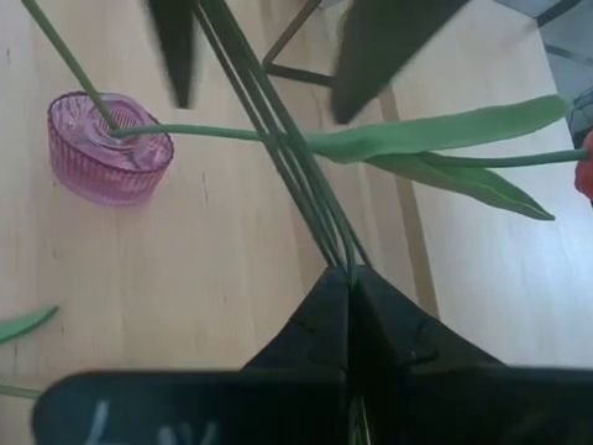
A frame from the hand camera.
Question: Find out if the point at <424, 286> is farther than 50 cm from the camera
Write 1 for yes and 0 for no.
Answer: 0

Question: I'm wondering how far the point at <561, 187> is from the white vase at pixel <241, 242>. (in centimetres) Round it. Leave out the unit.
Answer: no white vase in view

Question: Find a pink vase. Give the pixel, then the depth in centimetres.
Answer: <109, 148>, 21 cm

